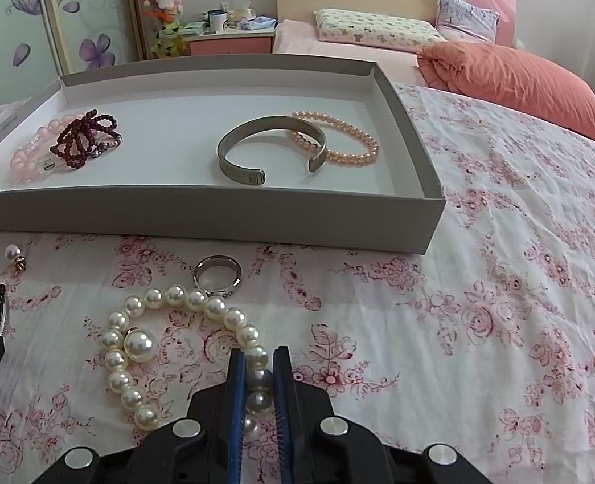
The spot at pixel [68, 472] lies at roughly 0.048 meters from the camera.
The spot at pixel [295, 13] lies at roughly 1.732 meters from the camera.
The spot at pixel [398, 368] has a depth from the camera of 0.127 meters.
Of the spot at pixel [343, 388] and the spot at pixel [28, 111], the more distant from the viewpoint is the spot at pixel [28, 111].
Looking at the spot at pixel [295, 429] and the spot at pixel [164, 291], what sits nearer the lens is the spot at pixel [295, 429].
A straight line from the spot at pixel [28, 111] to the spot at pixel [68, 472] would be 0.339 meters long.
